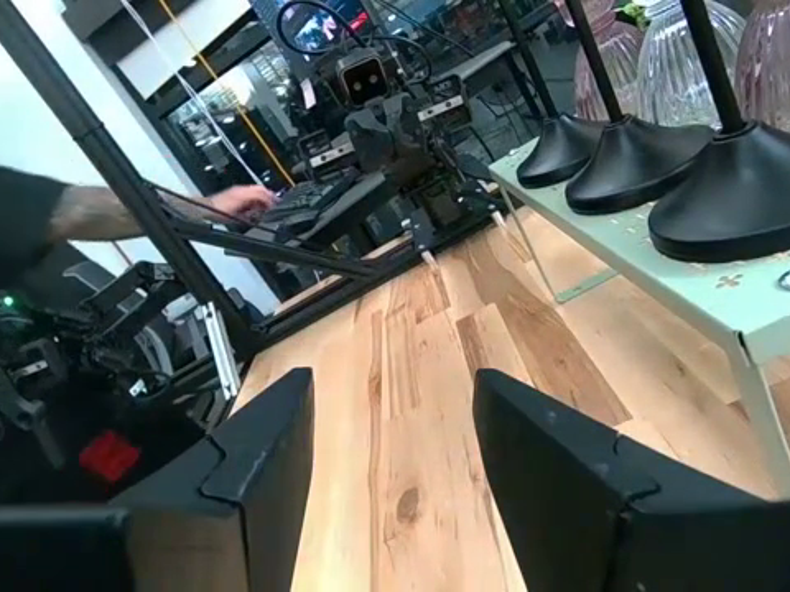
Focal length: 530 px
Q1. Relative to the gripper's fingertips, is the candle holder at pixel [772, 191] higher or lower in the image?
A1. Higher

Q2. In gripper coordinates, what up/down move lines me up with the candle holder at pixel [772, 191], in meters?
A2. Up: 0.030 meters

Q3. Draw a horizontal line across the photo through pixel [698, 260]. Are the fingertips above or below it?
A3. Below

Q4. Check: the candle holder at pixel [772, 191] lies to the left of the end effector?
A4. No

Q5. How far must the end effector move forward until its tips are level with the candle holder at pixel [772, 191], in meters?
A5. 0.066 meters

